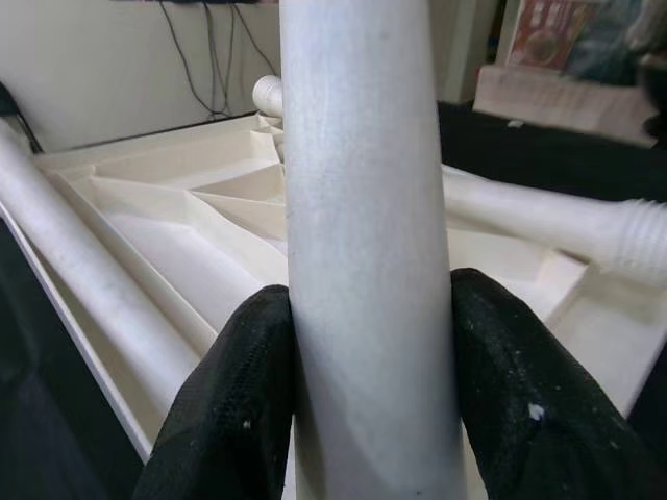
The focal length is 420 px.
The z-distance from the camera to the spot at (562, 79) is 1.041 m.
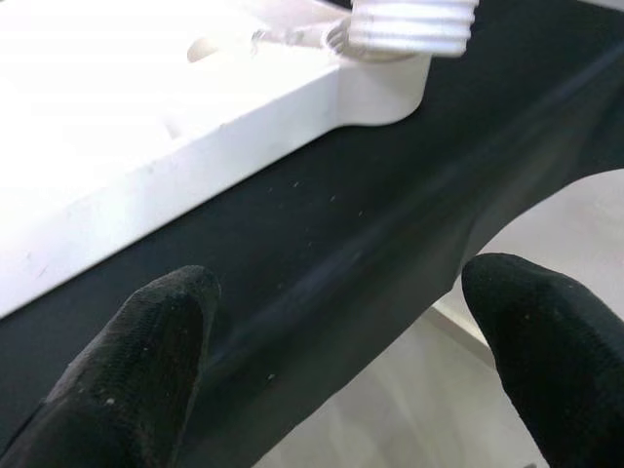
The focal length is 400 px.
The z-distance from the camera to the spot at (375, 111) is 0.213 m.
